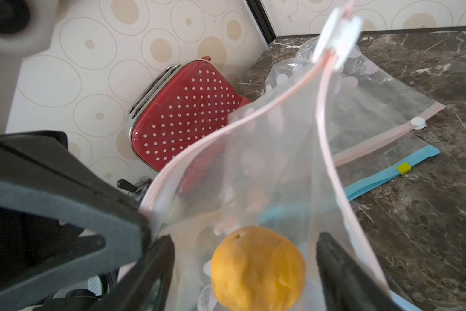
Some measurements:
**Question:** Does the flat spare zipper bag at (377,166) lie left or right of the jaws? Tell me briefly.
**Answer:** Should be right.

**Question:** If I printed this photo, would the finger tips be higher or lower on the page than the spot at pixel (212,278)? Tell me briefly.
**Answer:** The finger tips are higher in the photo.

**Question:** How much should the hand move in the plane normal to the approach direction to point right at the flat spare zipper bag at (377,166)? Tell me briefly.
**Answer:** Shift 0.196 m to the right and 0.090 m down.

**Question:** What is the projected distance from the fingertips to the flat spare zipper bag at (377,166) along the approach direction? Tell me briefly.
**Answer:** 0.183 m in the pointing direction.

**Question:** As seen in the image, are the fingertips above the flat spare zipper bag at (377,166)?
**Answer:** No.

